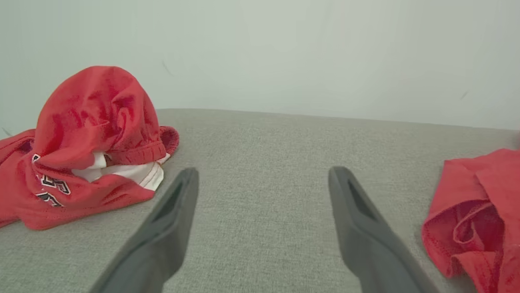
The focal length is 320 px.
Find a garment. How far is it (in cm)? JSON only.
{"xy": [77, 168], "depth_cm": 25.9}
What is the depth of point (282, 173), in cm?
34.0
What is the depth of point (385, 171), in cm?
33.6
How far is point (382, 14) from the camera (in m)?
0.56
